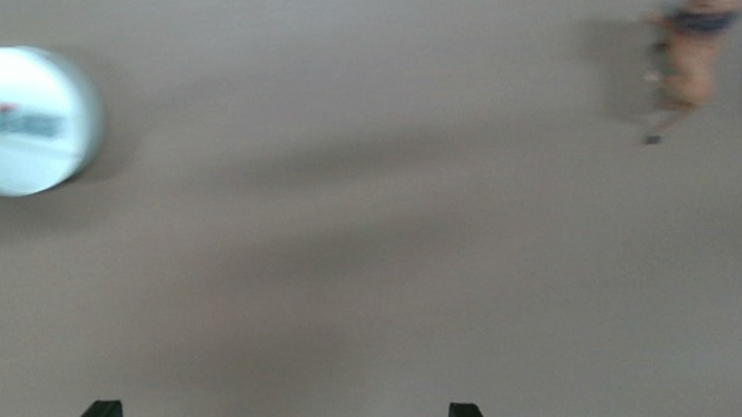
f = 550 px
Quick one: left or right to back the gripper off from the lion statue near (694, 41)?
left
Answer right or left: where is the lion statue near (694, 41) relative to the white stand near (12, 123) in the photo?
right
To reach the white stand near (12, 123), which vertical direction in the picture must the lion statue near (694, 41) travel?
down
With a forward move of 10 centimeters, do the fingertips end up short of where they'd be level with the white stand near (12, 123)? (Y/N)
Y
gripper goes 60 centimeters forward, fingertips past the lion statue near (694, 41)? (Y/N)
Y
